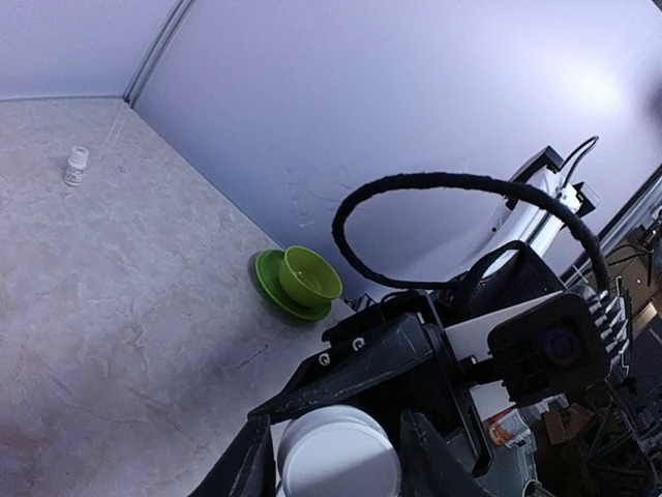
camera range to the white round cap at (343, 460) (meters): 0.077
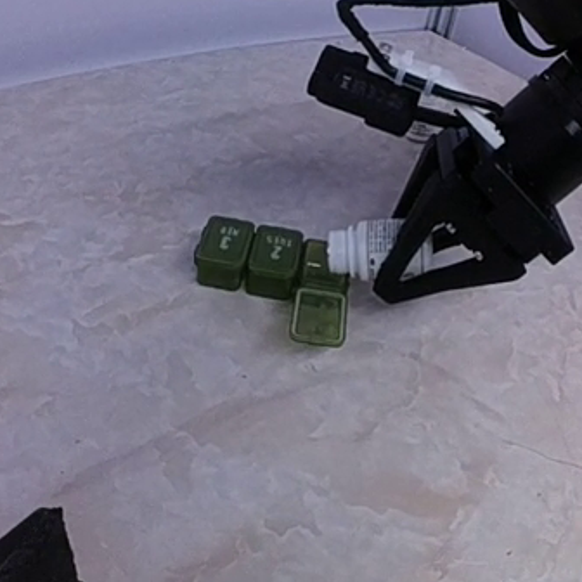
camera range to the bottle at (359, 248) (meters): 0.333
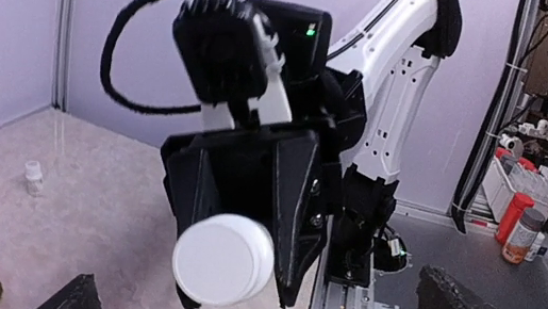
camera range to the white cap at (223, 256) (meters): 0.111
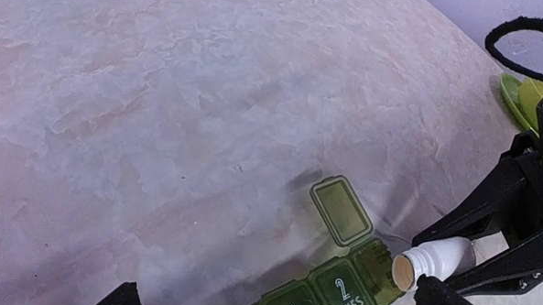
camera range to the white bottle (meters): 0.150
